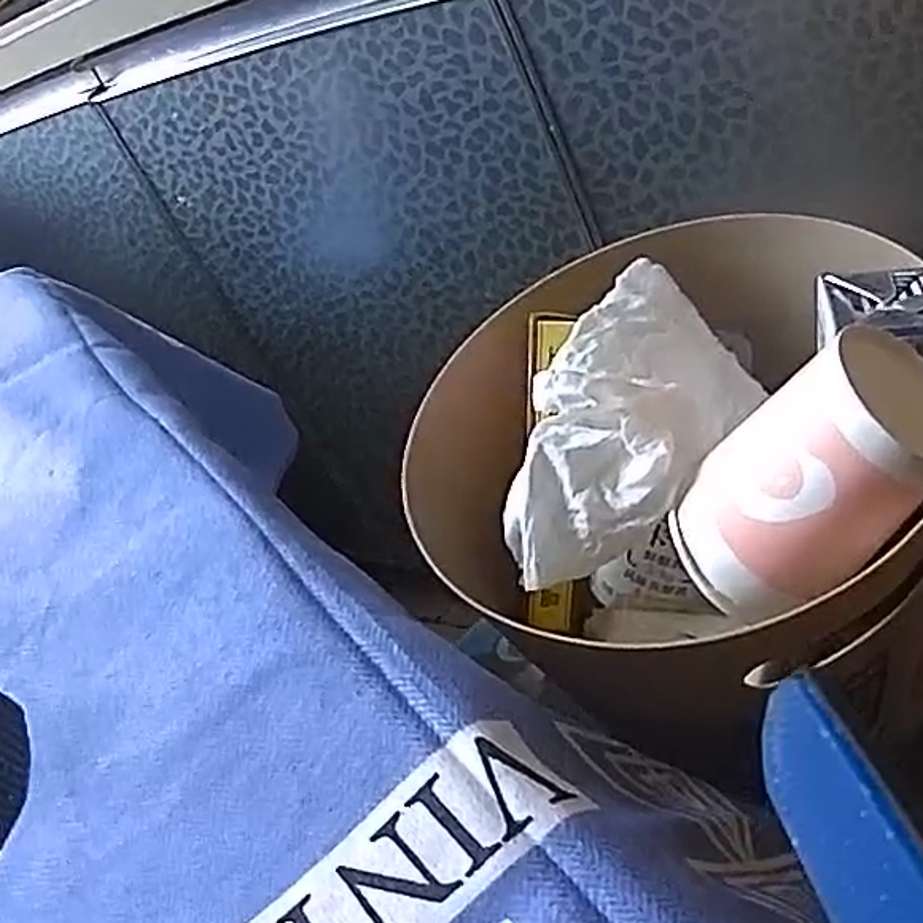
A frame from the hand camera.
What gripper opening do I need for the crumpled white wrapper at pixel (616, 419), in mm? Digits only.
67

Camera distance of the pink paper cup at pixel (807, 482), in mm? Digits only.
269

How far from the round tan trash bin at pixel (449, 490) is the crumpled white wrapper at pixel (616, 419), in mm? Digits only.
77

